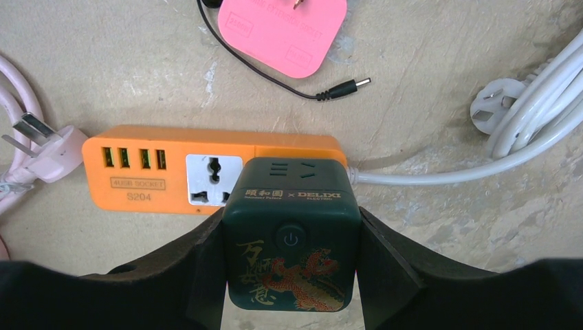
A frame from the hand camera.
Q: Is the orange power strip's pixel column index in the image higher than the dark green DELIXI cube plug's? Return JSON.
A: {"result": "no"}
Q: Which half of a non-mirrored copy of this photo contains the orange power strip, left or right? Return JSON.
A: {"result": "left"}
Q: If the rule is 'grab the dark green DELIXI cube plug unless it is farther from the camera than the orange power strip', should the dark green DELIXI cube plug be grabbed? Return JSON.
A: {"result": "yes"}
